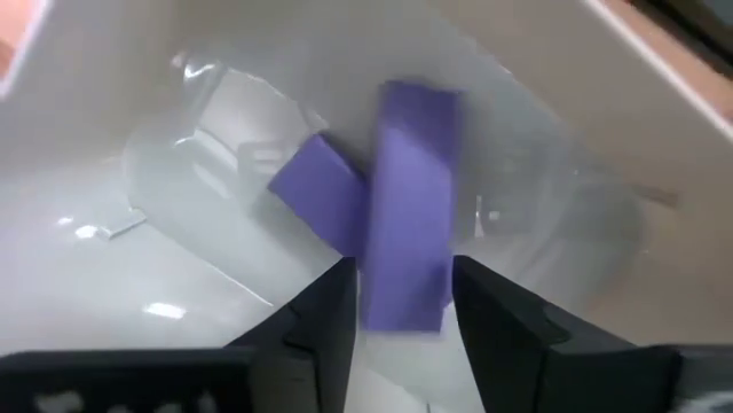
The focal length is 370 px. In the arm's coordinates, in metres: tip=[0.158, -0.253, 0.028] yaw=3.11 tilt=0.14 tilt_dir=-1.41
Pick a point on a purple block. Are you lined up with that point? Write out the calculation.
Purple block: at (408, 256)
Spot straight below the gripper: (409, 270)
Gap right in the image ≈ 0.000 m
Gap up in the image ≈ 0.004 m
Image right, in the arm's axes = (cos(yaw), sin(yaw)) = (cos(3.11), sin(3.11)) = (-1.000, 0.032)
Image up, in the arm's axes = (-sin(yaw), cos(yaw)) = (-0.032, -1.000)
Move = gap right × image right + gap up × image up = 0.000 × (-1.000, 0.032) + 0.004 × (-0.032, -1.000) = (0.000, -0.004) m
Goal = tip + move = (0.158, -0.253) + (0.000, -0.004) = (0.158, -0.257) m
Distance to move = √(0.000² + (-0.004)²) = 0.004 m
Lined up (within 0.02 m)? 0.004 < 0.02, so yes
